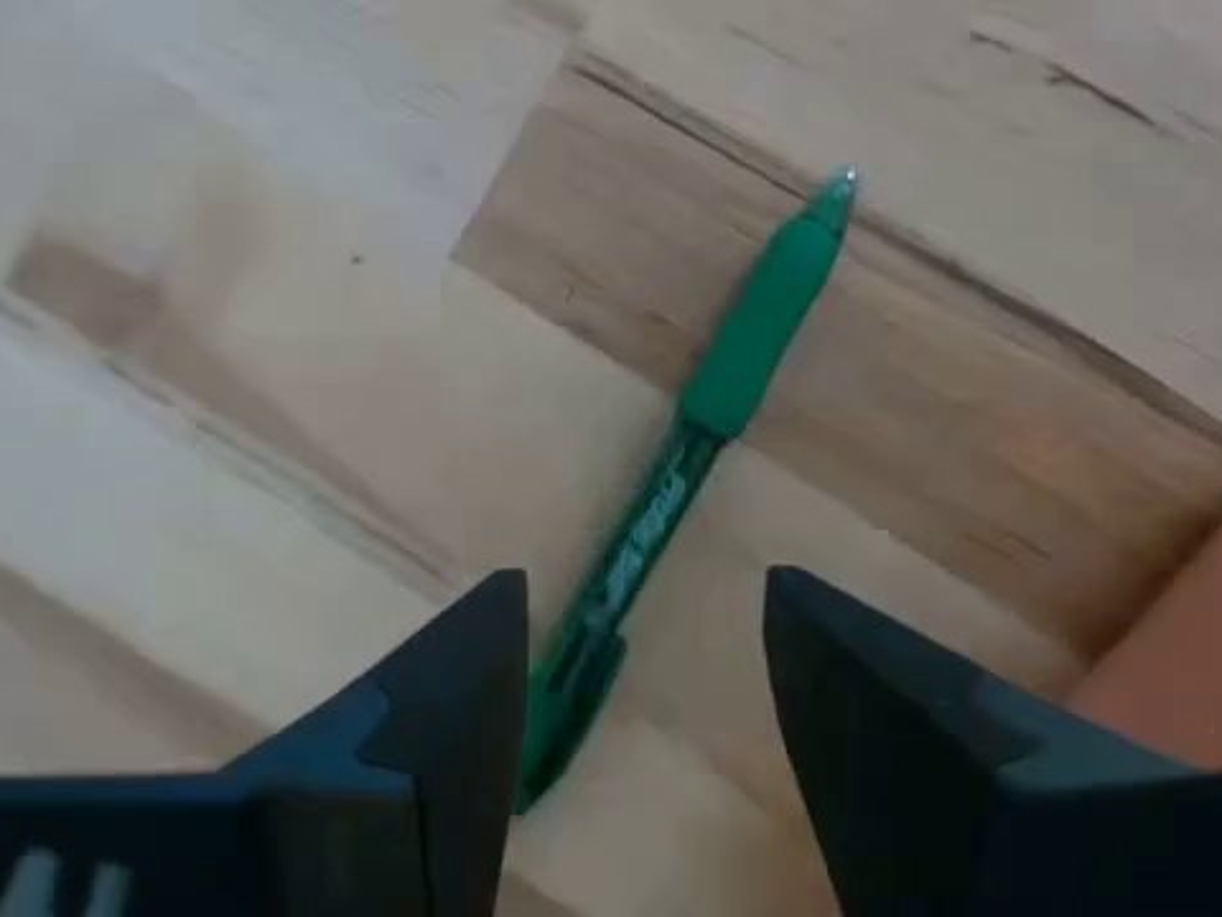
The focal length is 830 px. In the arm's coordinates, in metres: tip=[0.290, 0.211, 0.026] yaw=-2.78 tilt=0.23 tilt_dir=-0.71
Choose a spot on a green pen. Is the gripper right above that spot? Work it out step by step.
Green pen: pixel (703, 459)
Where the gripper would land: (661, 541)
Offset right in the picture: about 0.007 m
Offset up in the picture: about 0.013 m
Picture right, in the arm's axes = (cos(yaw), sin(yaw)) = (cos(-2.78), sin(-2.78)) = (-0.935, -0.354)
Picture up, in the arm's axes = (-sin(yaw), cos(yaw)) = (0.354, -0.935)
Move = offset right * picture right + offset up * picture up = 0.007 * (-0.935, -0.354) + 0.013 * (0.354, -0.935) = (-0.002, -0.015) m
New position = tip + move = (0.290, 0.211) + (-0.002, -0.015) = (0.288, 0.196) m
Length of the move = sqrt((-0.002)^2 + (-0.015)^2) = 0.015 m
Lined up (within 0.02 m)? 0.015 < 0.02, so yes
